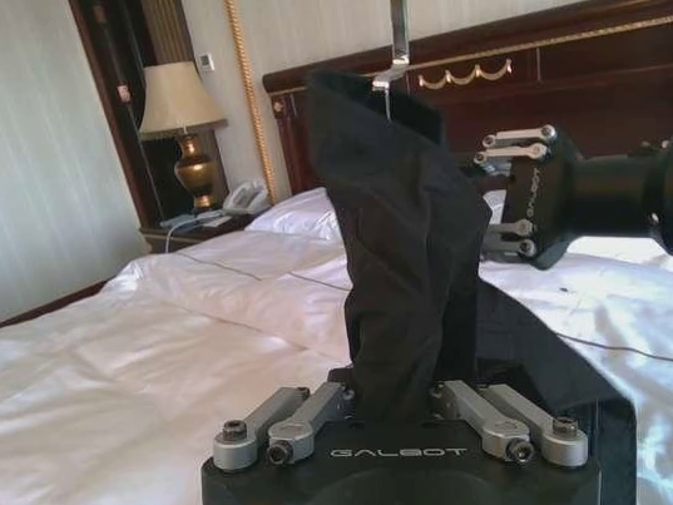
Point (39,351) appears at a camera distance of 1.25 meters.
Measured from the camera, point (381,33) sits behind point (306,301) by 0.80 meters.
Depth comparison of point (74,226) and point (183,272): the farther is point (74,226).
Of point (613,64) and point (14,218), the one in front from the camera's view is point (613,64).
